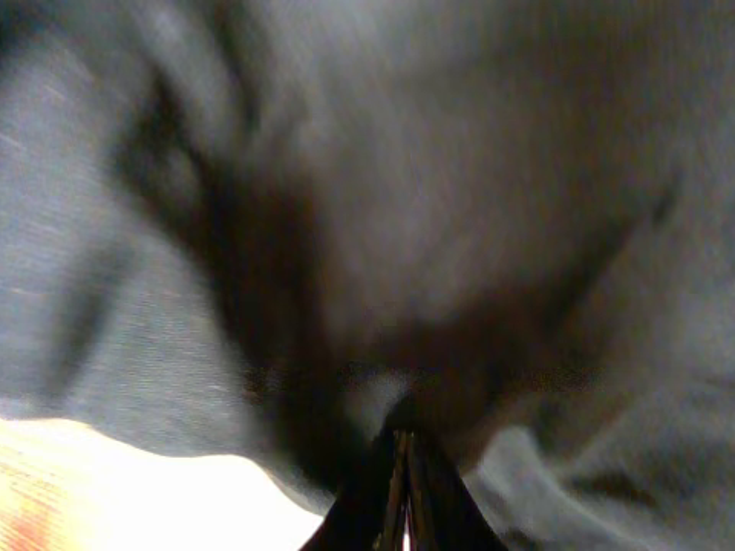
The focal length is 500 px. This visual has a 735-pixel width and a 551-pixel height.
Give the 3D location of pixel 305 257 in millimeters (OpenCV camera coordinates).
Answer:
(-17, -5, 143)

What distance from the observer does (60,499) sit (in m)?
0.249

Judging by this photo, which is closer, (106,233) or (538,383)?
(538,383)

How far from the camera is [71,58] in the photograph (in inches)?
6.11

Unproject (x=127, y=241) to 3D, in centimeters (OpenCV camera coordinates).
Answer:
(-7.8, -1.1, 16.8)

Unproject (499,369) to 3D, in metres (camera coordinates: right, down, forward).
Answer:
(0.034, 0.024, 0.124)

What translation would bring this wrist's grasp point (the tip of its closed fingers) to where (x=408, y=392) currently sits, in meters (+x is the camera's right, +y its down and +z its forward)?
(0.004, -0.002, 0.042)

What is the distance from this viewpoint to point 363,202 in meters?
0.128

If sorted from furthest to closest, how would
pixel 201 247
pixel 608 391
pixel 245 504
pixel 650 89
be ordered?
pixel 245 504
pixel 201 247
pixel 608 391
pixel 650 89

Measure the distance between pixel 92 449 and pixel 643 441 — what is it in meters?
0.217

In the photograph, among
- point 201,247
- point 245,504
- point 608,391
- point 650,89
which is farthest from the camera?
point 245,504

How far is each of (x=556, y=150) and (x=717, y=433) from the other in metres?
0.074

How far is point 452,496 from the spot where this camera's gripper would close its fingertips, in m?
0.031

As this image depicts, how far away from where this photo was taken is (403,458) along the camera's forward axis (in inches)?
3.20

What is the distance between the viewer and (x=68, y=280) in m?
0.187

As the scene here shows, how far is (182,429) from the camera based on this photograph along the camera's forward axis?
7.41 inches

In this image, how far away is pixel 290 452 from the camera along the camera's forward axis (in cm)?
16.9

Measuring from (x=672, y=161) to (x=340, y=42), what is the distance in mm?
77

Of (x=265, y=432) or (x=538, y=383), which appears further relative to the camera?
(x=265, y=432)

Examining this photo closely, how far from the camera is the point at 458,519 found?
0.193ft

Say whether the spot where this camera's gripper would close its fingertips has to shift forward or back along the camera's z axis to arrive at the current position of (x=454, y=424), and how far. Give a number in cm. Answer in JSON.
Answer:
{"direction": "forward", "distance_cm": 3.7}

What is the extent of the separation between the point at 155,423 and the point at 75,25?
13.6 centimetres

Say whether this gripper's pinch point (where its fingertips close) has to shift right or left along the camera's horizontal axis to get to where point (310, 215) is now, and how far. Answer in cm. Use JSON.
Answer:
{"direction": "left", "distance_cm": 2.3}

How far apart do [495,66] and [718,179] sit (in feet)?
0.165

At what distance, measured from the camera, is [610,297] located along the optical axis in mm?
109

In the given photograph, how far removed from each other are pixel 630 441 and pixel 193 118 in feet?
0.472

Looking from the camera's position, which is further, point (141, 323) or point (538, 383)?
point (141, 323)
